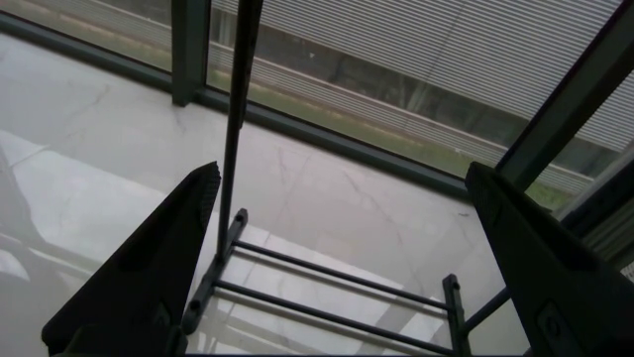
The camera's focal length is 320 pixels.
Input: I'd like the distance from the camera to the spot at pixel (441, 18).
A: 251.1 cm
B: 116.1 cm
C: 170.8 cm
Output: B
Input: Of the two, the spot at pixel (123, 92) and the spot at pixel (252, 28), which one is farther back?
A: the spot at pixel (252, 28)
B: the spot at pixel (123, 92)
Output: B
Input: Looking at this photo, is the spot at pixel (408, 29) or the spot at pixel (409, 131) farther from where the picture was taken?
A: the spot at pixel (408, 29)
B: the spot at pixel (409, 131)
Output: B
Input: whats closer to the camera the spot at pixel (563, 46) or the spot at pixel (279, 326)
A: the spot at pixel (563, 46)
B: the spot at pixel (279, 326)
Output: B
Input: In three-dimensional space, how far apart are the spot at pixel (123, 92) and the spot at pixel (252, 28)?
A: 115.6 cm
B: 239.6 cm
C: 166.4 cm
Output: A
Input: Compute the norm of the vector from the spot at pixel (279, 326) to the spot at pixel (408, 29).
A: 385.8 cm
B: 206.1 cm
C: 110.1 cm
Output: C
